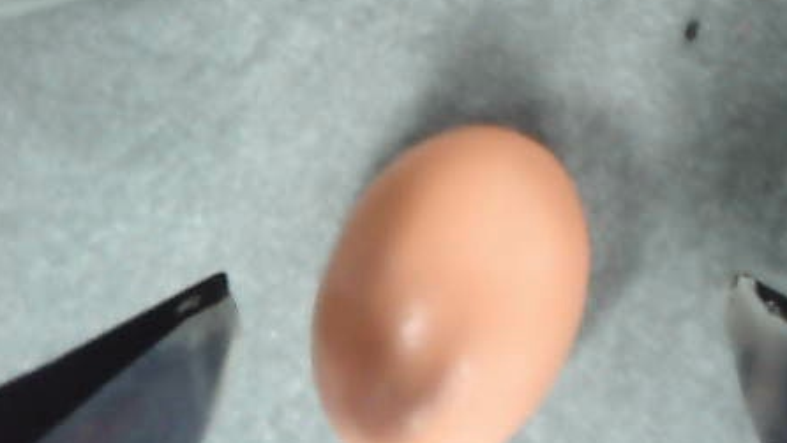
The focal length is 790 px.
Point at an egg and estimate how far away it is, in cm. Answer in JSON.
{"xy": [452, 297], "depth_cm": 12.1}
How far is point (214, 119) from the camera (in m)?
0.162
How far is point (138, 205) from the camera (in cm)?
16.5
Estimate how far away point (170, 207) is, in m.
0.164
